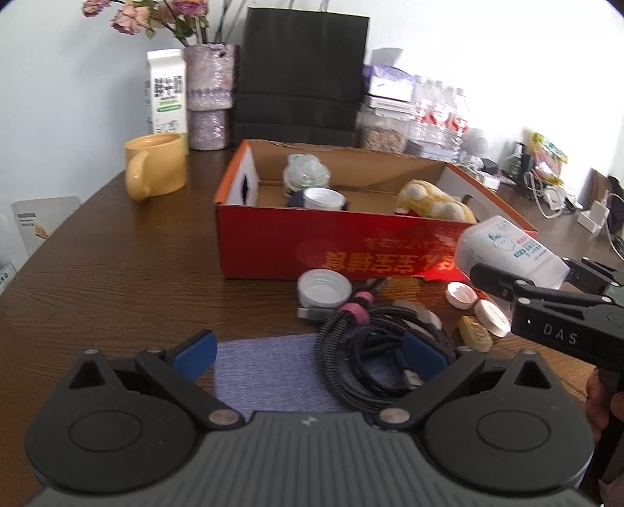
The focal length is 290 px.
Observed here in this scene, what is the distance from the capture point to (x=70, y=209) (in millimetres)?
720

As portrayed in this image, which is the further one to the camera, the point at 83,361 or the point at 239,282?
the point at 239,282

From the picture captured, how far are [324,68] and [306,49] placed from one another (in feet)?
0.185

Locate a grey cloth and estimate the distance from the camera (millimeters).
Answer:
[268,373], 173 millimeters

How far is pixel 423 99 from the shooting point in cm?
60.4

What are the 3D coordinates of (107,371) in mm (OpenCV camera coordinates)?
(-62, 34, 68)

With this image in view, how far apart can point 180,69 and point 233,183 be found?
0.394m

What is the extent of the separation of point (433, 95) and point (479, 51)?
22.0 centimetres

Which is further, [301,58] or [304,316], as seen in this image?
[301,58]

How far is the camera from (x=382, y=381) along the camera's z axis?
0.544ft

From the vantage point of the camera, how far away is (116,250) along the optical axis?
0.869 feet

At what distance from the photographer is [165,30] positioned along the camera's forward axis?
1.560 ft

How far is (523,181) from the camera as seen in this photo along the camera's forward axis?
0.674m

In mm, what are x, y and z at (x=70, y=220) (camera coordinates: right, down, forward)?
(-339, -57, 307)

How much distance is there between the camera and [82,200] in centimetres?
71.0

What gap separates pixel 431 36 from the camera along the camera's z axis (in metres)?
0.523

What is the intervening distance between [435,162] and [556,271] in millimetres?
321

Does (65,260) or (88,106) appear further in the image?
(88,106)
